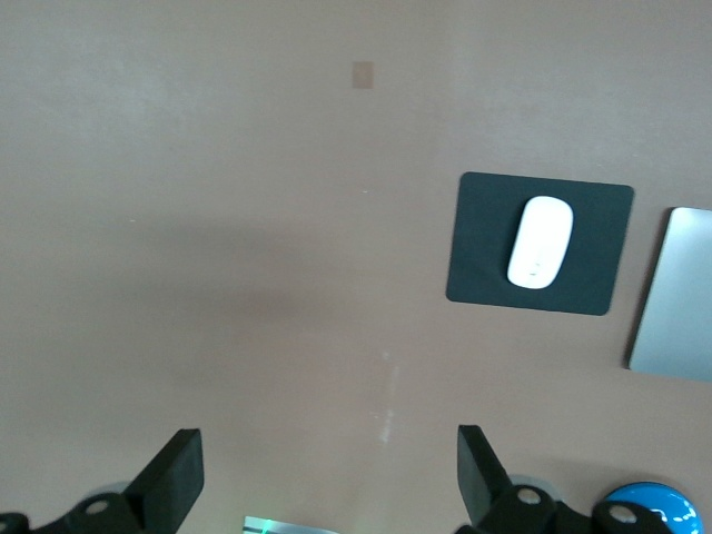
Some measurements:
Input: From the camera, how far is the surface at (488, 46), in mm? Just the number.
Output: 478
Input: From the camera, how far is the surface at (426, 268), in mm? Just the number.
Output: 546
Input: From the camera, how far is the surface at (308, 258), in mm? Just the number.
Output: 554
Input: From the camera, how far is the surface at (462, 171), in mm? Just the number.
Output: 514
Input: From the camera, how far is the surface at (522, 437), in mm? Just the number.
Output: 595
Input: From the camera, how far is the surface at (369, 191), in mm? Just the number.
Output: 527
